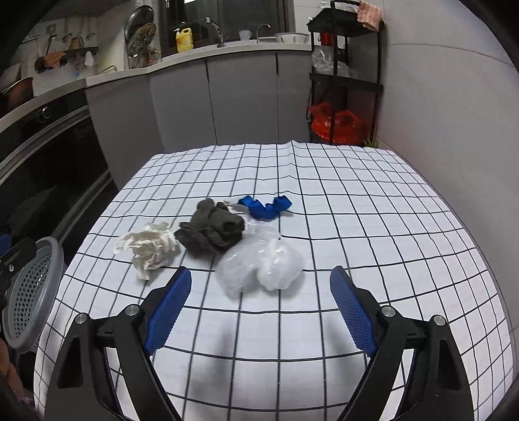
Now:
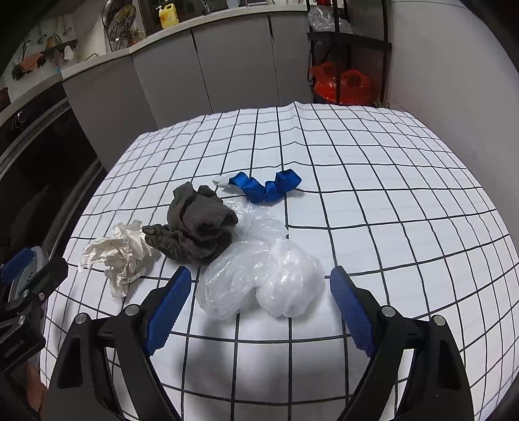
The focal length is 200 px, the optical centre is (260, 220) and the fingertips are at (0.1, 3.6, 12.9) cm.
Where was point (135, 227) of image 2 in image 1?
[162, 228]
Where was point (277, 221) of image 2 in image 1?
[274, 229]
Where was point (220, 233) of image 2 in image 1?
[234, 232]
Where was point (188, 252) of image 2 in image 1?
[211, 242]
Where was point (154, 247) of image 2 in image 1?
[181, 241]
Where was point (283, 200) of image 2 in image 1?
[278, 218]
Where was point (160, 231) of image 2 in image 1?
[192, 226]
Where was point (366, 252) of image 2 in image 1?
[337, 256]
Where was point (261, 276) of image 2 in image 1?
[262, 259]
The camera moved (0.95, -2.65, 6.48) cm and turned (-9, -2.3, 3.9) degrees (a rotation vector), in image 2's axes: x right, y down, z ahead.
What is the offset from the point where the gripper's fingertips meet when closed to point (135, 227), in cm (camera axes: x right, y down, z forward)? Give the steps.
In image 1: (162, 228)
Lens distortion: too large to triangulate
Depth by eye ≈ 16.9 cm
Right of the camera ≈ -12.3 cm
Down from the camera ≈ 0.7 cm
From the fingertips = (right, down, depth) - fingertips = (-12.3, 0.7, 16.9) - (0.1, 3.6, 12.9) = (-12.4, -2.9, 4.0) cm
Between the fingers? no
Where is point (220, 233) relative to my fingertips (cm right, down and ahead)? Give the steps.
In image 1: (234, 232)
Lens distortion: small
Without the rotation = (234, 232) rotated by (9, 2.3, -3.9) degrees = (242, 202)
Shift in y = 202 - 233 = -31 px
Pixels from centre = 202 - 220 = -18 px
Depth = (focal length · move down - pixels from centre · move ahead) / shift = (200 · (-2.65) - (-18) · 6.48) / (-31) = (-530 - (-116.64)) / (-31) = -413.36 / (-31) = 13.3 cm
Right of the camera = (x - centre x) · depth / focal length = (220 - 260) · 13.3 / 200 = -2.7 cm
Down from the camera = (y - centre y) · depth / focal length = (233 - 220) · 13.3 / 200 = 0.9 cm
From the fingertips = (right, down, depth) - fingertips = (-2.7, 0.9, 13.3) - (0.1, 3.6, 12.9) = (-2.8, -2.7, 0.4) cm
Between the fingers? no
